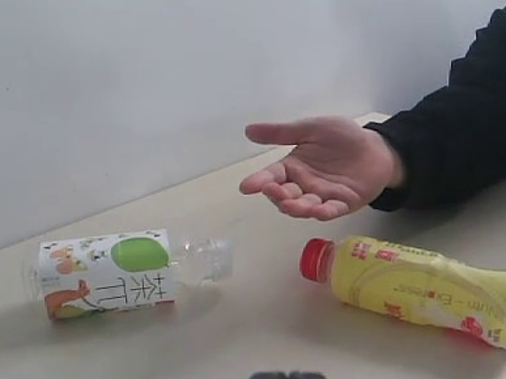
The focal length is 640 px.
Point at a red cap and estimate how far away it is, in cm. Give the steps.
Position in the image: (313, 252)
Opposite edges: (310, 280), (319, 238)
Size in the image = √((319 - 310)² + (280 - 238)²) = 43 px
Physical size ≈ 4.0 cm
Distance from the camera = focal length × physical size / size in the image = 640 × 4.0 / 43 = 59.5 cm
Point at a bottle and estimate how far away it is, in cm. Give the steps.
Position in the image: (415, 285)
Opposite edges: (405, 320), (421, 250)
Size in the image = √((421 - 405)² + (320 - 250)²) = 72 px
Physical size ≈ 6.2 cm
Distance from the camera = focal length × physical size / size in the image = 640 × 6.2 / 72 = 55.1 cm
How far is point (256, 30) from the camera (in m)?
0.87
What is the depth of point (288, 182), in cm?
57.3
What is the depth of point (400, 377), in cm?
50.3
